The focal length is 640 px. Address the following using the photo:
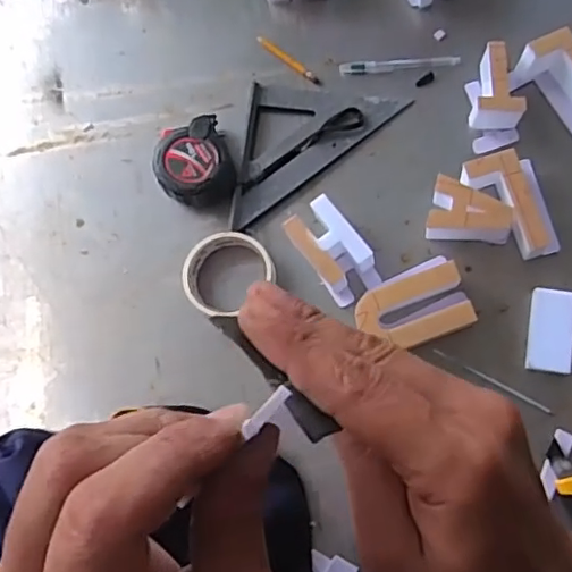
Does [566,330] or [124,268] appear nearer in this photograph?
[566,330]

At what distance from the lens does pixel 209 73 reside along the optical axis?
0.770 m

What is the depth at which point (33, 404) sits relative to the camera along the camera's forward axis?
0.714 meters

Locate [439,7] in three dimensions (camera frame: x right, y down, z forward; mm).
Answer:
(189, -338, 752)

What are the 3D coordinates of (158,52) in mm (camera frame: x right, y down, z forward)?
(-143, -274, 786)

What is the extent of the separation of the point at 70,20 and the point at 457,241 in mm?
537

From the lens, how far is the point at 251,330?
21.4 centimetres

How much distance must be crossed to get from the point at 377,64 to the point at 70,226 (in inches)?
15.29

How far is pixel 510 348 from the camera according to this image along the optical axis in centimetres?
63.8

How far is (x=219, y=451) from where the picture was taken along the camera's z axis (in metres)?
0.179

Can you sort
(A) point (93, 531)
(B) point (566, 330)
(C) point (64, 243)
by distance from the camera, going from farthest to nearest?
(C) point (64, 243), (B) point (566, 330), (A) point (93, 531)

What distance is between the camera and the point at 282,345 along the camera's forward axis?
0.208 meters

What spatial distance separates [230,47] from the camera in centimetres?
77.4

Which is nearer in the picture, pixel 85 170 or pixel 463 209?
pixel 463 209

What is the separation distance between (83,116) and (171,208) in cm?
15.9

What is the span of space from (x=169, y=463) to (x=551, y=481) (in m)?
0.529

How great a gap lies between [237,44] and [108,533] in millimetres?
702

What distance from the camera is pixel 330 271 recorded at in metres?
0.650

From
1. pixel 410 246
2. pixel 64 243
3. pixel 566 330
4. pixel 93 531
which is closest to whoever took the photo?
pixel 93 531

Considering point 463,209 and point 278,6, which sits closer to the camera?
point 463,209

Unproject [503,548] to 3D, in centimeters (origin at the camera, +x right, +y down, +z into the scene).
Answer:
(7.0, 8.4, 19.8)

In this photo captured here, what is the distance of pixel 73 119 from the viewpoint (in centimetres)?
78.5

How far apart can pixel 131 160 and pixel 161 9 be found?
198 millimetres
